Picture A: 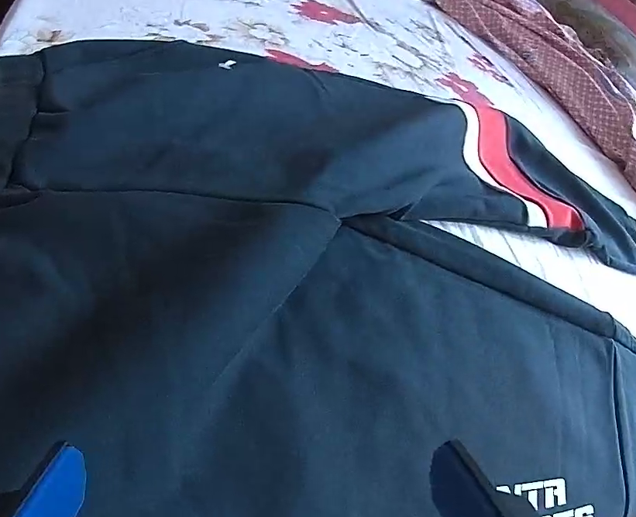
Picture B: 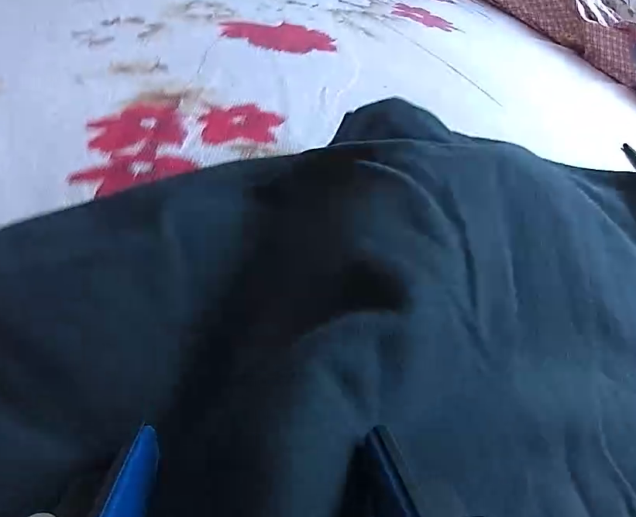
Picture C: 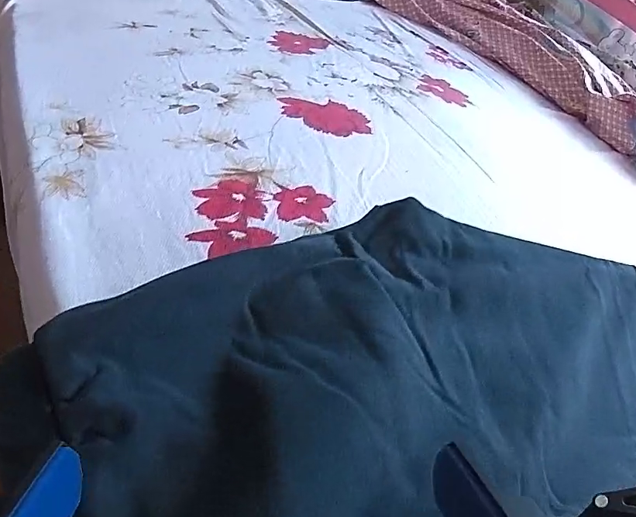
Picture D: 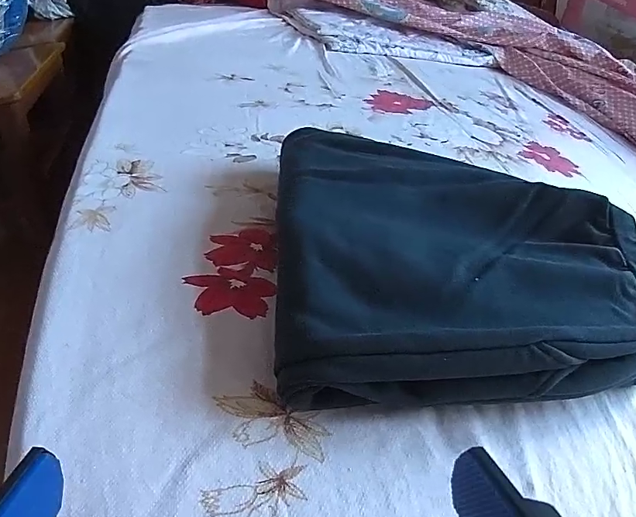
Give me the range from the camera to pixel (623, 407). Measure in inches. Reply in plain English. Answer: I'd say 11.1 in.
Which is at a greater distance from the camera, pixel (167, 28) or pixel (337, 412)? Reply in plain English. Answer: Looks like pixel (167, 28).
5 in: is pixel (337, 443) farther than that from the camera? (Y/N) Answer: Y
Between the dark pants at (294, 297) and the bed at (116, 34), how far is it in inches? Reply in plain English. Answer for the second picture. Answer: Estimated: 11.9 in.
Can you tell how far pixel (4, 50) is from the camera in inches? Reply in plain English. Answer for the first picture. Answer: Maybe 12.5 in.
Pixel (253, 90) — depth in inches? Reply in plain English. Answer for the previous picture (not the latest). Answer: Close to 19.7 in.
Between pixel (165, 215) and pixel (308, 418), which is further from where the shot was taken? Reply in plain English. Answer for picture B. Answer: Pixel (165, 215).
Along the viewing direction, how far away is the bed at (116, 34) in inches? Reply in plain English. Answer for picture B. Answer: 12.9 in, roughly.
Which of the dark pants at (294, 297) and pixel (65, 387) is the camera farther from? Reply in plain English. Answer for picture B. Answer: My answer is the dark pants at (294, 297).
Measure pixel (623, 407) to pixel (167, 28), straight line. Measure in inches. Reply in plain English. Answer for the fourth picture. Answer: Looks like 38.6 in.
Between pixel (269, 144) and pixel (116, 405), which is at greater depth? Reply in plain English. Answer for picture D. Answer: Pixel (269, 144) is further.
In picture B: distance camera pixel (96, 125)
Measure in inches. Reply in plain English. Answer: It's roughly 9.0 in from the lens.
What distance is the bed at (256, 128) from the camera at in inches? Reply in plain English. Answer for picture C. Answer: It's 17.3 in away.
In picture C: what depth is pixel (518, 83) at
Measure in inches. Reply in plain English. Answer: About 36.7 in from the camera.
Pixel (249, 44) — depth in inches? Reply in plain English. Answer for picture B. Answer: Around 13.8 in.
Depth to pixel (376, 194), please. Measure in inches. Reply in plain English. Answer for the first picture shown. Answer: Close to 12.3 in.
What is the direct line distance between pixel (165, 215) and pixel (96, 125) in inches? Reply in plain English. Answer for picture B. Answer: 4.2 in
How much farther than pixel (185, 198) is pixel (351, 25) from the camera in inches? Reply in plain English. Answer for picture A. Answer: I'd say 15.3 in.
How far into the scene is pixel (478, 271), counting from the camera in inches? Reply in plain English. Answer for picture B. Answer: Approximately 7.3 in.
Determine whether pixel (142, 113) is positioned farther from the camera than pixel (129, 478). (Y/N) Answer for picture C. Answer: Y
